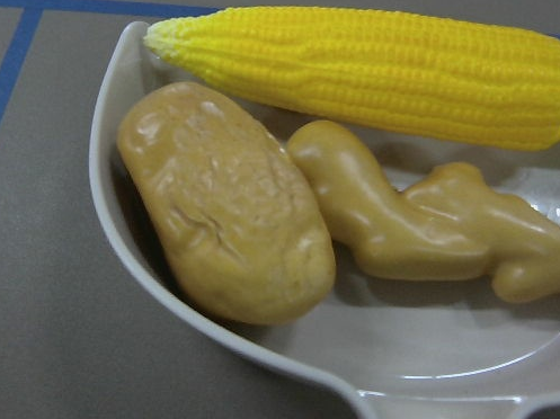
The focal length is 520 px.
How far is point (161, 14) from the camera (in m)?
0.276
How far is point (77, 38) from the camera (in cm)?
26.4
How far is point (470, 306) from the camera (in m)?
0.204
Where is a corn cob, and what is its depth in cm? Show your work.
Position in the image: (415, 74)
Opposite edges: (384, 128), (400, 12)
Size in pixels = sqrt((400 - 384)**2 + (128 - 12)**2) = 117 px
Real size ~ 4.5 cm
Depth = focal length * real size / size in pixels = 520 * 4.5 / 117 = 20.0 cm
